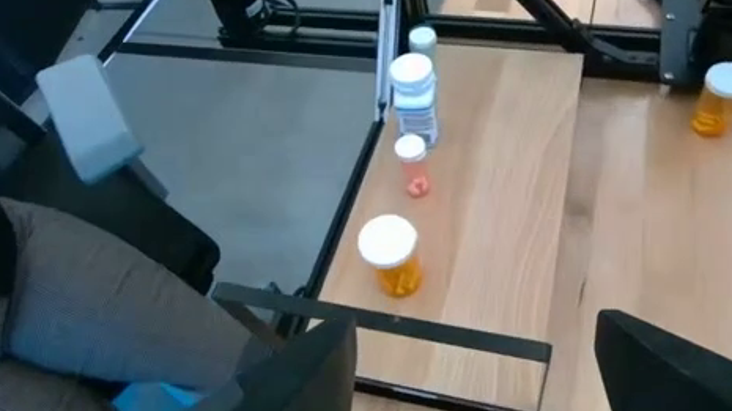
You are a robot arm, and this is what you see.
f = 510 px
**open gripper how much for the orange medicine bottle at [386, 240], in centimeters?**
3.8 centimeters

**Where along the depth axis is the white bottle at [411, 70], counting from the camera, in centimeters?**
45.9 centimeters

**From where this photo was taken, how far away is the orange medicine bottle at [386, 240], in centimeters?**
39.1 centimeters

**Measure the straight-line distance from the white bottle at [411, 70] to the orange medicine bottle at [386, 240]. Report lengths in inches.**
6.7 inches

